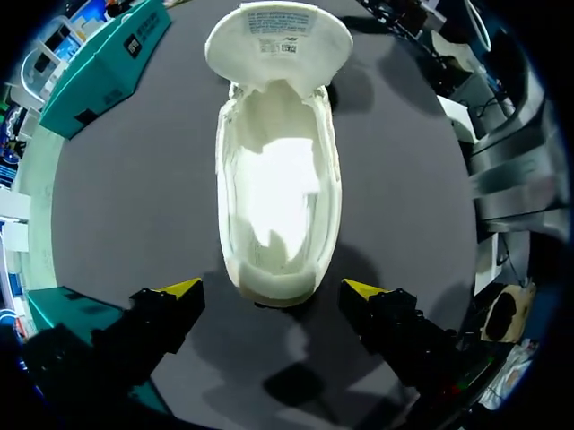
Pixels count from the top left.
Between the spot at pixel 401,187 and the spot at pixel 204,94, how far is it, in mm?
Somewhere around 307 mm.

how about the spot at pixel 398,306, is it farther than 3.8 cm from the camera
Yep.

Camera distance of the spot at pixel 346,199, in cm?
It's about 20.8 cm away.

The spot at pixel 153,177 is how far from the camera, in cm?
It's about 21.5 cm away.

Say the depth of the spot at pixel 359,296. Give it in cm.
About 8.3 cm.

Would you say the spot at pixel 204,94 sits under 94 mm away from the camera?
Nope.

